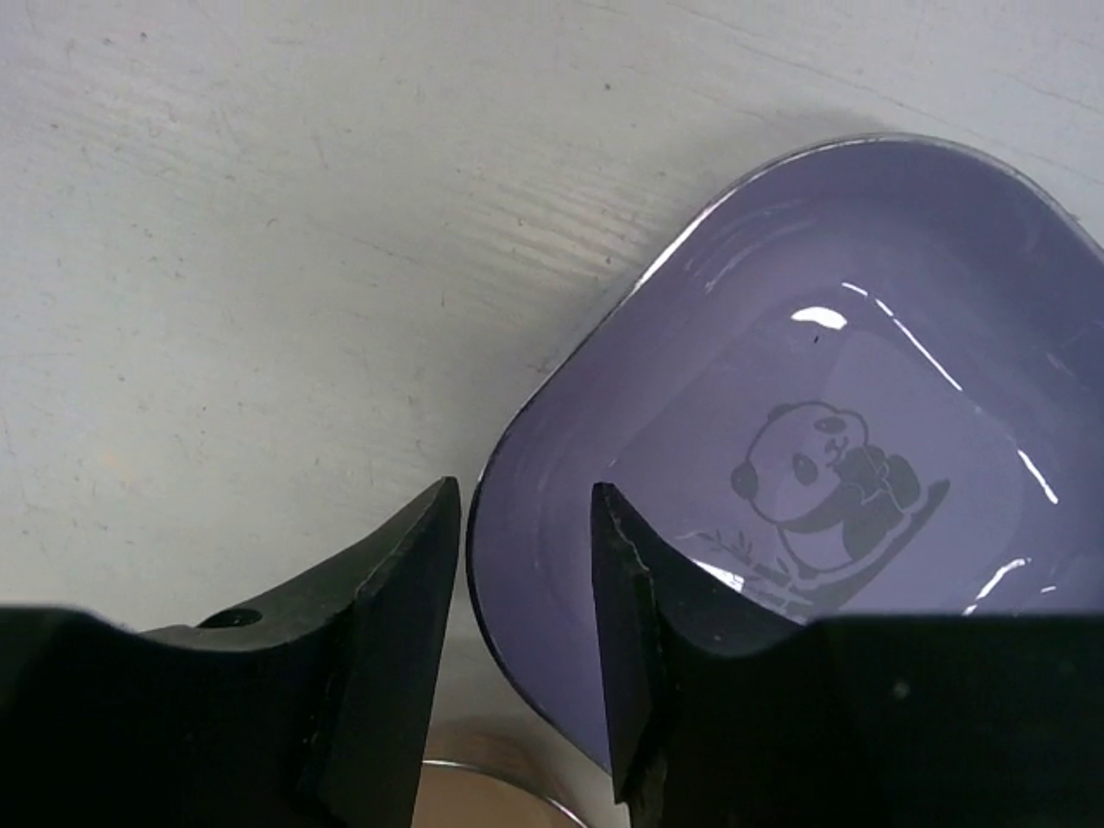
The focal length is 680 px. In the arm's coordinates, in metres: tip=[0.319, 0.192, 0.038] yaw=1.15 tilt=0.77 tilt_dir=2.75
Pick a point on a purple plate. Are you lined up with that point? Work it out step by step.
Purple plate: at (828, 344)
Going straight down, the gripper lands at: (529, 483)
Gap right in the image ≈ 0.072 m
Gap up in the image ≈ 0.035 m
Image right, in the arm's axes = (cos(yaw), sin(yaw)) = (cos(1.15), sin(1.15)) = (0.408, 0.913)
Image up, in the arm's axes = (-sin(yaw), cos(yaw)) = (-0.913, 0.408)
Move = gap right × image right + gap up × image up = 0.072 × (0.408, 0.913) + 0.035 × (-0.913, 0.408) = (-0.003, 0.080) m
New position = tip + move = (0.319, 0.192) + (-0.003, 0.080) = (0.316, 0.272) m
Distance to move = √((-0.003)² + 0.080²) = 0.080 m
Lined up (within 0.02 m)? 0.080 ≥ 0.02, so no
